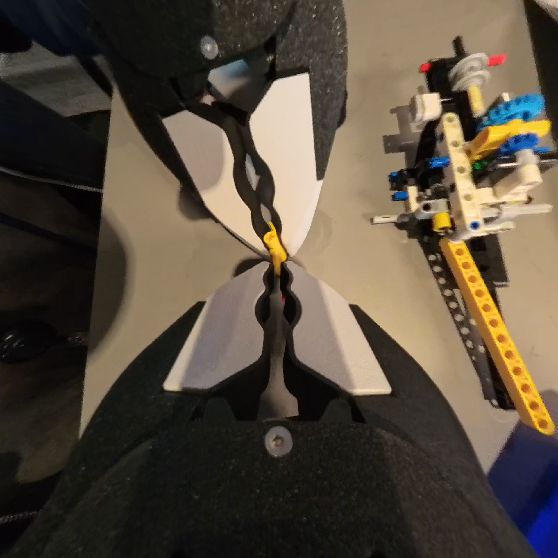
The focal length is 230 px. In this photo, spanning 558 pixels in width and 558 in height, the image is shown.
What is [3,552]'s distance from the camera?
138 millimetres

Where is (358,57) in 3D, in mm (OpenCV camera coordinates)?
(65, -182, 192)

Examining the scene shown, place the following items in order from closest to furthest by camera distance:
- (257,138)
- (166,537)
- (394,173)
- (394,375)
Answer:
(166,537) < (394,375) < (257,138) < (394,173)

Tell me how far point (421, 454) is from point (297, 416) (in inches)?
4.19

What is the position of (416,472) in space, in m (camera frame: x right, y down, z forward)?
(0.027, 0.038, 0.046)

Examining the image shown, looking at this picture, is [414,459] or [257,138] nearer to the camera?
[414,459]

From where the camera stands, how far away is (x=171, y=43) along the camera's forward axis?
0.082 m

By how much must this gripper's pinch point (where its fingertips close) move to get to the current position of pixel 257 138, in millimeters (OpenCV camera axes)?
(-9, -52, -43)

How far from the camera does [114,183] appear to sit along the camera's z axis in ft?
0.623

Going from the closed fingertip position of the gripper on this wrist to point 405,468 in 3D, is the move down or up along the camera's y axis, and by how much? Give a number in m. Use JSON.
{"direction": "down", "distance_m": 0.046}

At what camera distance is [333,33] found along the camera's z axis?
7.8 centimetres

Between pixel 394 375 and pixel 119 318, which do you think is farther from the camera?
pixel 119 318

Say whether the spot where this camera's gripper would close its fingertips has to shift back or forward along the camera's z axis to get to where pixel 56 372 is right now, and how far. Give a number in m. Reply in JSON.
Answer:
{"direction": "forward", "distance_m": 0.036}

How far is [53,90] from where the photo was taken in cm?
128.3

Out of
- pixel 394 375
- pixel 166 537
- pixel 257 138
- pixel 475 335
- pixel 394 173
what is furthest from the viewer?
pixel 394 173

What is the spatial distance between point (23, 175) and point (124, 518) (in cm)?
26.7

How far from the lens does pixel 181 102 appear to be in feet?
0.321

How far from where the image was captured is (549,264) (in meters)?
0.146

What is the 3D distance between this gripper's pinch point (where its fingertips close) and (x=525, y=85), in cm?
22.7

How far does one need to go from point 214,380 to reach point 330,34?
0.380ft

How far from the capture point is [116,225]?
0.182 m

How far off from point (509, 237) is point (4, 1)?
0.392 metres

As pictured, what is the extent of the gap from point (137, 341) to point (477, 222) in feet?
0.697

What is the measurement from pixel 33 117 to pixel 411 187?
12.10 inches

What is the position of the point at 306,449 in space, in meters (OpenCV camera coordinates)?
(0.006, 0.036, 0.049)

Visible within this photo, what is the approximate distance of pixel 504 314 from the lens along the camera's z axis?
14.3 cm

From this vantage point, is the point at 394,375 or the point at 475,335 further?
the point at 475,335
